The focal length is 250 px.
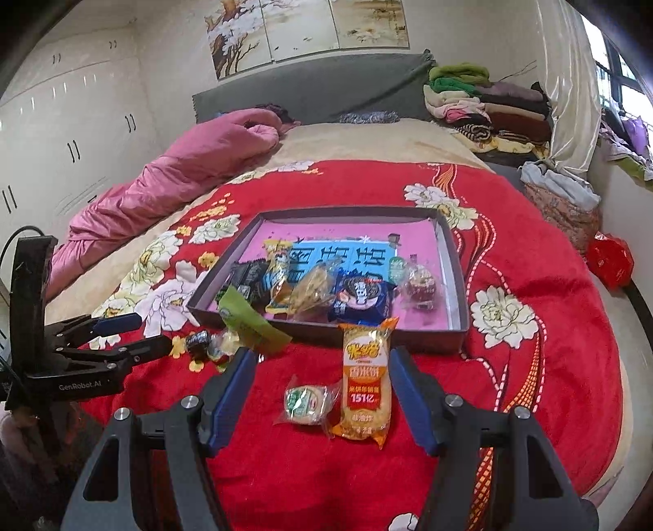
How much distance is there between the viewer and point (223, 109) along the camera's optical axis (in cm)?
173.3

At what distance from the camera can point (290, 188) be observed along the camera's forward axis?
0.557m

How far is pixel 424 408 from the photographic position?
72 mm

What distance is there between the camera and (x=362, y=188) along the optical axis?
50.9 centimetres

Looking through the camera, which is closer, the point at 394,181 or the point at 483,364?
the point at 483,364

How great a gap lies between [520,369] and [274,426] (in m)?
0.232

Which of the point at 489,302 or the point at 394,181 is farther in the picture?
the point at 394,181

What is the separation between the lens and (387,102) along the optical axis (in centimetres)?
153.2

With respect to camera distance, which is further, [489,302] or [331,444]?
[489,302]

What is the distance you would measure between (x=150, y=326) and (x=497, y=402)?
0.410 metres

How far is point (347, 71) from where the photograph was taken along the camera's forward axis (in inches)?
57.28

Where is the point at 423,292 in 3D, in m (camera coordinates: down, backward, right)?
(0.006, -0.230, 0.097)

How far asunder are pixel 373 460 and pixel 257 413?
4.28 inches

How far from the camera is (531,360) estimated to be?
172mm

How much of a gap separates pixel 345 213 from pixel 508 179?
1455 millimetres

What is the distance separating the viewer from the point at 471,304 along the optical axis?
248 millimetres

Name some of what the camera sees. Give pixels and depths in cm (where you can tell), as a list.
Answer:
- dark box tray (461, 294): 22.3 cm
- red bag (612, 259)
- orange rice-cracker pack (365, 392): 17.3 cm
- pink quilt (184, 176): 68.3 cm
- small round green-label cake (304, 402): 18.7 cm

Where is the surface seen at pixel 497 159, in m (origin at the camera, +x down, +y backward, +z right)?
(-0.791, -1.144, 1.088)
